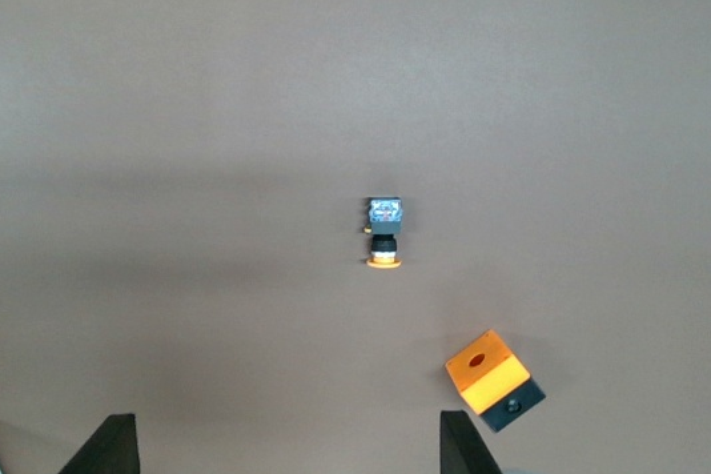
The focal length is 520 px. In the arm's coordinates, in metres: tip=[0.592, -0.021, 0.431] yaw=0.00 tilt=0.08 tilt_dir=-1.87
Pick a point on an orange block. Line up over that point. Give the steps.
Orange block: at (486, 372)
Going straight down, the gripper lands at: (317, 215)
Gap right in the picture ≈ 0.182 m
Gap up in the picture ≈ -0.164 m
Picture right, in the arm's axes = (cos(yaw), sin(yaw)) = (cos(0.00), sin(0.00)) = (1.000, 0.000)
Picture up, in the arm's axes = (-sin(yaw), cos(yaw)) = (0.000, 1.000)
Move = gap right · picture right + gap up · picture up = 0.182 · (1.000, 0.000) + (-0.164) · (0.000, 1.000) = (0.182, -0.164) m
New position = tip + move = (0.592, -0.021) + (0.182, -0.164) = (0.774, -0.185) m
Distance to move = √(0.182² + (-0.164)²) = 0.245 m
Lined up to begin with (within 0.02 m)? 0.245 ≥ 0.02, so no
